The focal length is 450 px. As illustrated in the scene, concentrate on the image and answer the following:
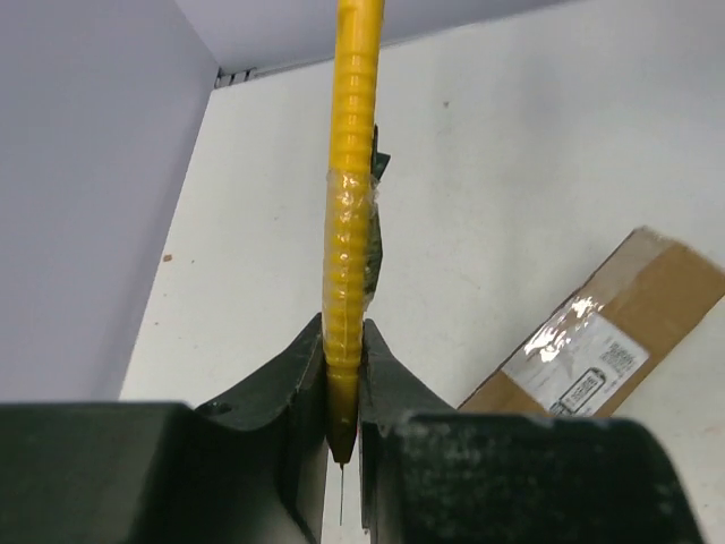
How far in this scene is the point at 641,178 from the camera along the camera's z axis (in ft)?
1.402

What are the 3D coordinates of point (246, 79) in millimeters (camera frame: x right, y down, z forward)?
(-191, -332, 746)

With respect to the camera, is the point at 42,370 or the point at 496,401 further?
the point at 42,370

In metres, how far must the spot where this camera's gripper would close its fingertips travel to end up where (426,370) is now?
0.282

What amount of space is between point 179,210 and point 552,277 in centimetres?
49.3

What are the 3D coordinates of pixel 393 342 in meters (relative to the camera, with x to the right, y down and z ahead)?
(0.033, 0.064, 0.437)

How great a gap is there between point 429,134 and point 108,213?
40.8 centimetres

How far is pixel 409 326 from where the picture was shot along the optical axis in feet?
1.440

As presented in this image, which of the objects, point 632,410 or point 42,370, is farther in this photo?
point 42,370

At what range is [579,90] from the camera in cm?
49.6

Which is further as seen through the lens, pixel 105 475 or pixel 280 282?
pixel 280 282

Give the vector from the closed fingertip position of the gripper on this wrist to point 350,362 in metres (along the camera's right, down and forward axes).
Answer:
(0.003, 0.004, -0.041)

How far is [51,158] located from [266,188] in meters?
0.240

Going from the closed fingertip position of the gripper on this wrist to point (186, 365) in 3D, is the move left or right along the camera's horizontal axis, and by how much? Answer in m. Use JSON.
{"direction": "left", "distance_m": 0.193}

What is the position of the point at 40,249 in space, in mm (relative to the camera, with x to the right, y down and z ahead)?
(-338, -29, 465)

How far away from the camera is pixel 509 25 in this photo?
1.889 feet

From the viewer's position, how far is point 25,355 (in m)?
0.445

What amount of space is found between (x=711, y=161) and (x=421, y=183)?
27.7cm

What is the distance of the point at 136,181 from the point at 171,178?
68mm

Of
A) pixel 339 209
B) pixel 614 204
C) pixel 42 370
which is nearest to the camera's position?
pixel 339 209

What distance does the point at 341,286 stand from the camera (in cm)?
10.2

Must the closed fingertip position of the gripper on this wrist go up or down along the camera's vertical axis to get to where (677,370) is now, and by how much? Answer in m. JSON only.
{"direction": "down", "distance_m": 0.057}

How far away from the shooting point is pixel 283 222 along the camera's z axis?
553mm

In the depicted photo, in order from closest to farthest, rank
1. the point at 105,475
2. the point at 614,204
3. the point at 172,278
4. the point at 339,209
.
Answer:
the point at 105,475
the point at 339,209
the point at 614,204
the point at 172,278

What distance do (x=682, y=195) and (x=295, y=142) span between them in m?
0.452

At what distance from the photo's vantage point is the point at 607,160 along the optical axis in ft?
1.469

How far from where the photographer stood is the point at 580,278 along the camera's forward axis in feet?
1.328
